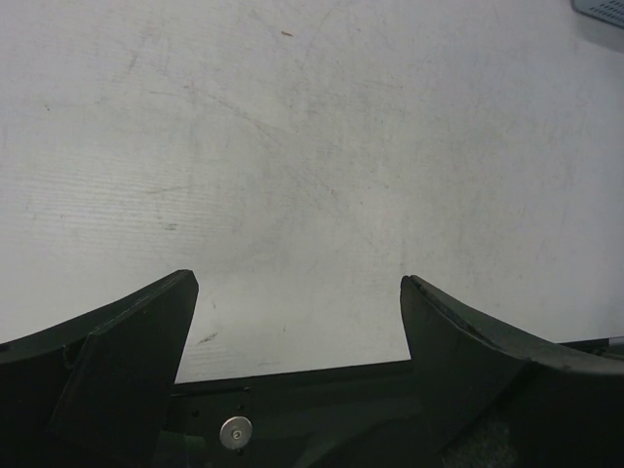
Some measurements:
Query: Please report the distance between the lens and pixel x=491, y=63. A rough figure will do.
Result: around 51 cm
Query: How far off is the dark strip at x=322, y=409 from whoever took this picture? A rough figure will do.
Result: around 38 cm
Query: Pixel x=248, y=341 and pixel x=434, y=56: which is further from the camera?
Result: pixel x=434, y=56
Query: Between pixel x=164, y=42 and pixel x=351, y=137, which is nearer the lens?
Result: pixel x=164, y=42
